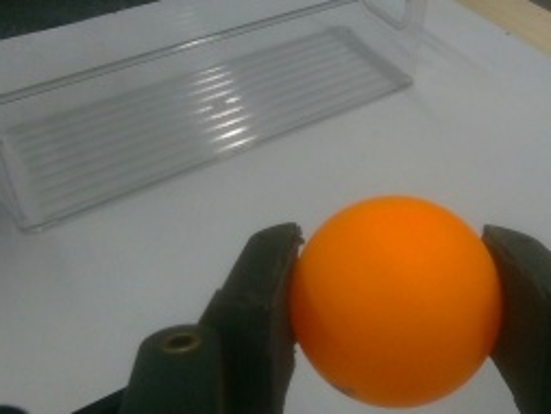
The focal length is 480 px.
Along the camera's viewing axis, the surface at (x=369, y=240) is 0.08 metres out.
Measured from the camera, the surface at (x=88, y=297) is 0.23 metres away.
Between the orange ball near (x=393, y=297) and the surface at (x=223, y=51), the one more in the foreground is the orange ball near (x=393, y=297).
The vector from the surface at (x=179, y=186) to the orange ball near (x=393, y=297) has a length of 0.21 metres.
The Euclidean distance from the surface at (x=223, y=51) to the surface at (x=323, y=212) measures 0.13 metres.
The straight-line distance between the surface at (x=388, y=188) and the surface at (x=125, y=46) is 0.19 metres.
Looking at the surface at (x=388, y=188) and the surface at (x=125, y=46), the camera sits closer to the surface at (x=388, y=188).
